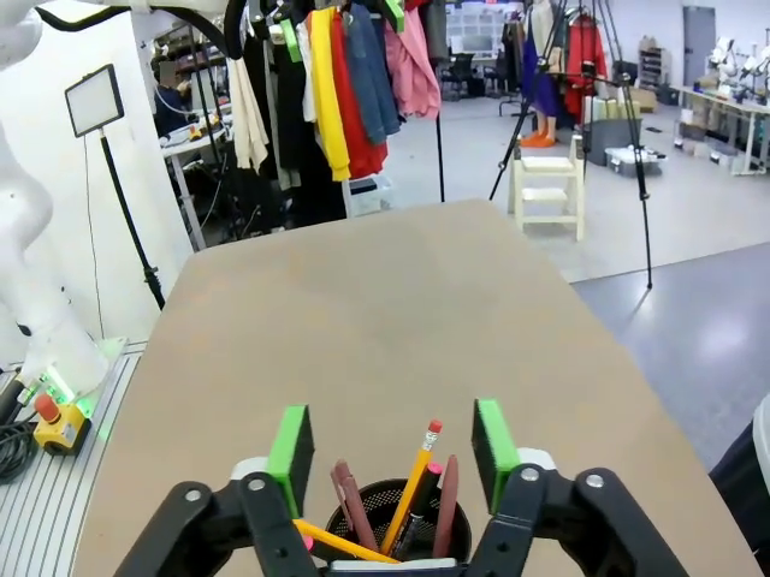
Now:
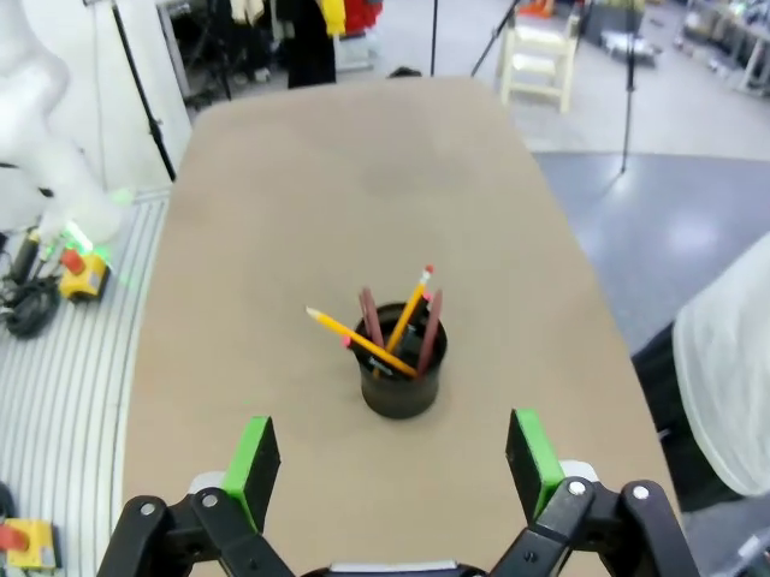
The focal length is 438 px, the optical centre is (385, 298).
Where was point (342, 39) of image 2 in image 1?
[353, 191]
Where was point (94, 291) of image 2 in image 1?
[69, 444]
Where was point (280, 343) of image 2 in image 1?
hidden
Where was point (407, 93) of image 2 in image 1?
[414, 219]
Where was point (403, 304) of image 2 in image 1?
[401, 482]
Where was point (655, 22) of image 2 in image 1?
[653, 129]
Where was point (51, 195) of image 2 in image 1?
[29, 333]
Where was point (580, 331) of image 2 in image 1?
[651, 476]
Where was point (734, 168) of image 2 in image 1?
[757, 255]
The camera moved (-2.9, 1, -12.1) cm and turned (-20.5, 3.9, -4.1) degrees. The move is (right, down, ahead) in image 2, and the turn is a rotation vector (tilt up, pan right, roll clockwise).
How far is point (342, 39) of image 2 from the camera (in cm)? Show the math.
In image 1: (353, 191)
Lens distortion: too large to triangulate
Depth by eye ≈ 287.2 cm
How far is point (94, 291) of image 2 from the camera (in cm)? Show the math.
In image 1: (69, 444)
Lens distortion: too large to triangulate
Depth by eye ≈ 68.1 cm
